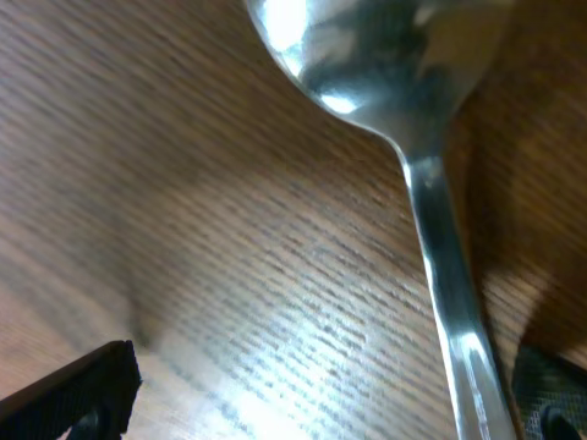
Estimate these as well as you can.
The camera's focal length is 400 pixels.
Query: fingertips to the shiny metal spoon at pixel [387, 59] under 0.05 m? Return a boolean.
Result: False
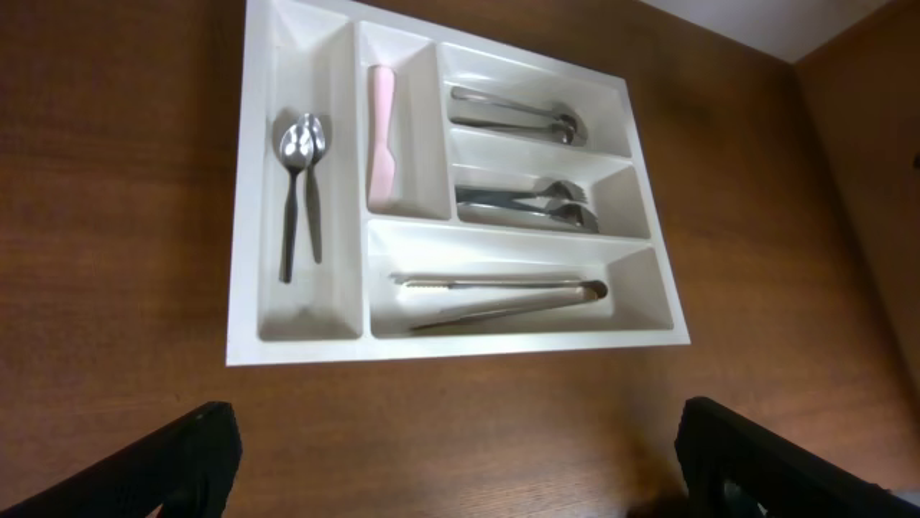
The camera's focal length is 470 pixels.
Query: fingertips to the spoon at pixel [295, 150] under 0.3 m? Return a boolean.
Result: False
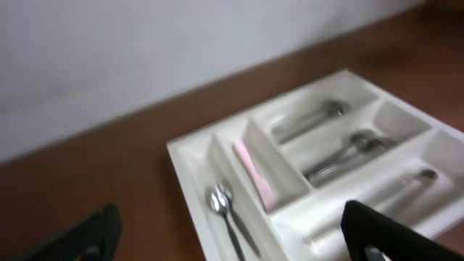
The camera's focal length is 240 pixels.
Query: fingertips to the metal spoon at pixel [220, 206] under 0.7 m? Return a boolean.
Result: True
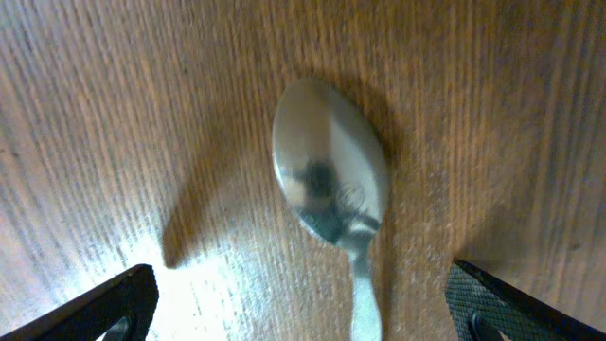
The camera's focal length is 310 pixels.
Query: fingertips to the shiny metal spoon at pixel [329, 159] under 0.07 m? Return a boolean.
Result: True
